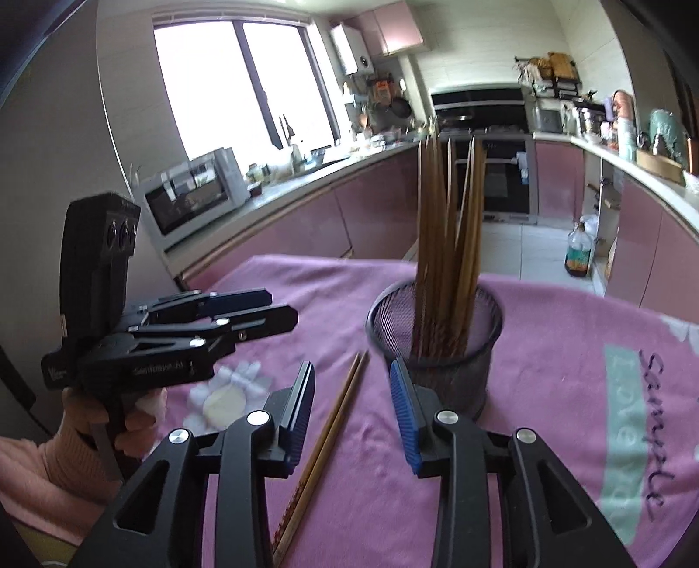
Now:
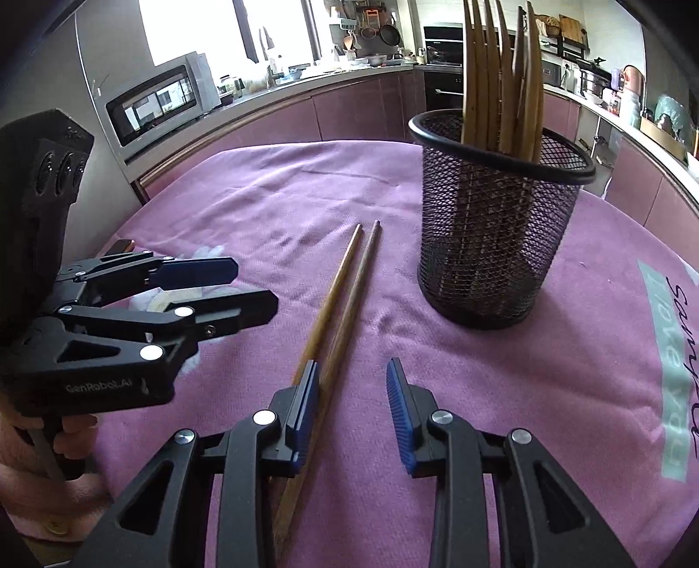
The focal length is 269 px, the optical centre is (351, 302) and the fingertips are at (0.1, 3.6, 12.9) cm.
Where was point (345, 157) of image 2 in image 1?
[353, 282]
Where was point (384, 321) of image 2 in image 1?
[366, 431]
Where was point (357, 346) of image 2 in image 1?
[347, 446]
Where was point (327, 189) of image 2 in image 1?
[338, 316]
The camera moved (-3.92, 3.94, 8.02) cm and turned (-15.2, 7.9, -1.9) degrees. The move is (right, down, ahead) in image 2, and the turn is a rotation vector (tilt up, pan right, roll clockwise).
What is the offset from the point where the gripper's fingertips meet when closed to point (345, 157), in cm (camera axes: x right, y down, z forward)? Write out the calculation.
Same point in image 1: (353, 282)
Lens distortion: too large to triangulate
Estimated depth ≈ 28.6 cm
Right of the camera ≈ -0.6 cm
Down from the camera ≈ -17.1 cm
Offset = (right, down, depth) - fingertips = (-0.6, -17.1, 28.6) - (0.1, 3.6, 12.9) = (-0.7, -20.7, 15.7) cm
Between the fingers? no
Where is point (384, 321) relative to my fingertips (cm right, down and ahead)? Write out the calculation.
Same point in image 1: (366, 431)
Lens distortion: small
With the camera's turn undone = (366, 431) rotated by (15.2, -7.9, 1.9) degrees = (326, 351)
Shift in x = 326 - 384 = -58 px
Pixels from centre = 326 - 351 = -25 px
Depth = (focal length * move right - pixels from centre * move ahead) / shift = (269 * (-3.92) - (-25) * 8.02) / (-58) = (-1054.48 - (-200.5)) / (-58) = -853.98 / (-58) = 14.7 cm
Right of the camera = (x - centre x) * depth / focal length = (384 - 351) * 14.7 / 269 = 1.8 cm
Down from the camera = (y - centre y) * depth / focal length = (321 - 302) * 14.7 / 269 = 1.0 cm
Offset = (right, down, depth) - fingertips = (1.8, 1.0, 14.7) - (0.1, 3.6, 12.9) = (1.7, -2.6, 1.8) cm
Between the fingers? no
